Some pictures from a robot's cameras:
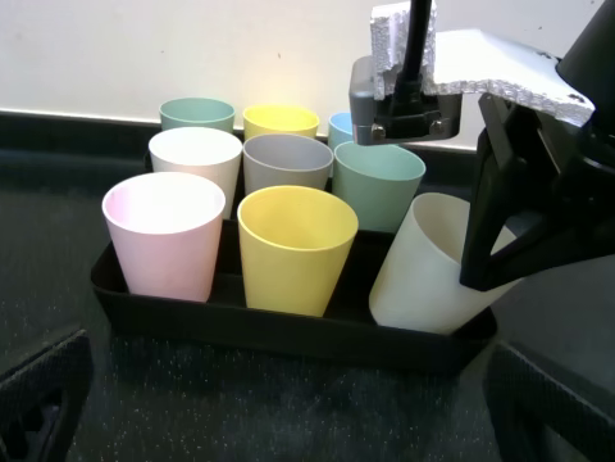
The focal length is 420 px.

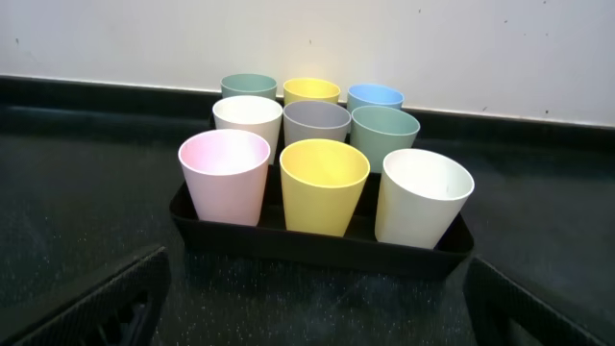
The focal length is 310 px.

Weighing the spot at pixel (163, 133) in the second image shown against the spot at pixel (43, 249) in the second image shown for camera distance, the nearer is the spot at pixel (43, 249) in the second image shown.
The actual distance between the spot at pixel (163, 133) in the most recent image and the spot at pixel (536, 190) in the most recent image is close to 20.5 inches.
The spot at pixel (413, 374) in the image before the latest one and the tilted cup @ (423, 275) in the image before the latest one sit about 3.0 inches from each other.
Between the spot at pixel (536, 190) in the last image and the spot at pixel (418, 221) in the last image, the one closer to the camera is the spot at pixel (418, 221) in the last image.
